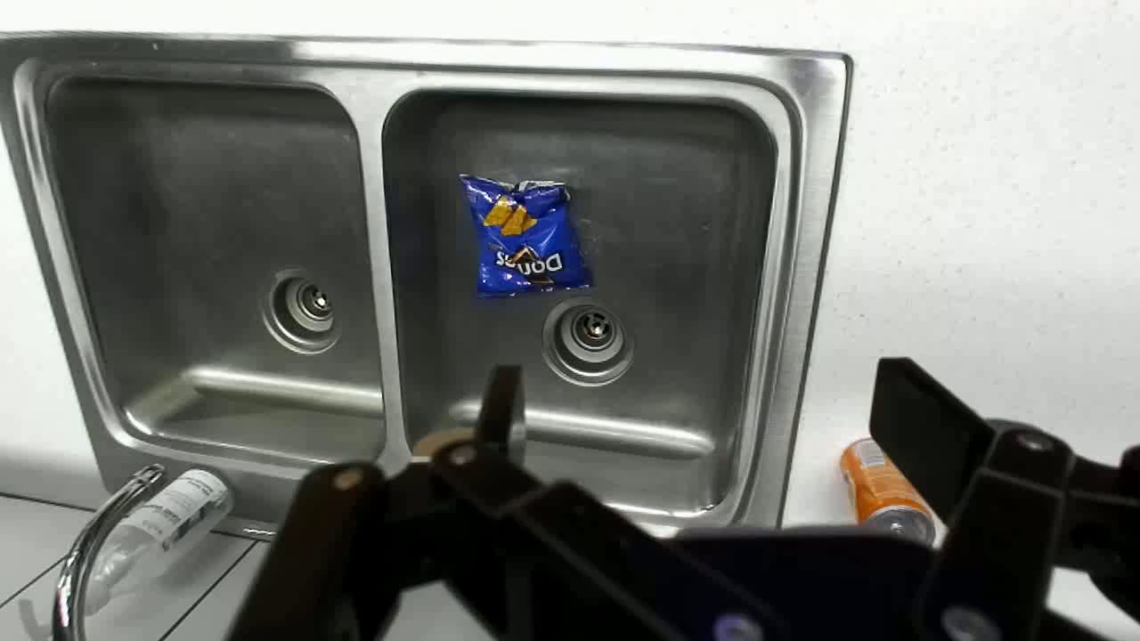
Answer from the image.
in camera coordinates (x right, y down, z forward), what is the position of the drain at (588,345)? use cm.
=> 1.5, 4.1, 80.5
